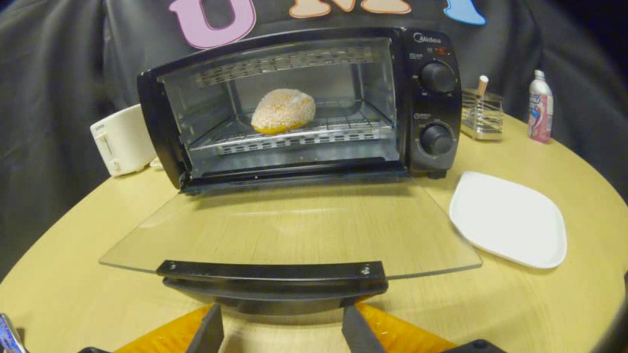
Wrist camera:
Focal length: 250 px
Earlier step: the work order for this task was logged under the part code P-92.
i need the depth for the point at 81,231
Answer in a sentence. Looking through the camera, the point at 81,231 is about 0.255 m away.
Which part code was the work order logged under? Part code P-92
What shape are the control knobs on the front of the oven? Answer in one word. Round
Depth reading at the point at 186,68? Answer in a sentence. The z-distance from the camera to the point at 186,68 is 0.215 m.
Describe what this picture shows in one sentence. A black toaster oven with its glass door open sits on a light wood-toned table with a bread-like item inside, a white plate to its right, and two orange gripper fingers in the foreground.
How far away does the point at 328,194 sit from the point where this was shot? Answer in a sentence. Looking through the camera, the point at 328,194 is about 0.274 m away.
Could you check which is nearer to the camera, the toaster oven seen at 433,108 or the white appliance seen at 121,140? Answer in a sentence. Between the toaster oven seen at 433,108 and the white appliance seen at 121,140, the one more in the foreground is the toaster oven.
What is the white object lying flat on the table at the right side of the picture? It is a white plate with rounded corners.
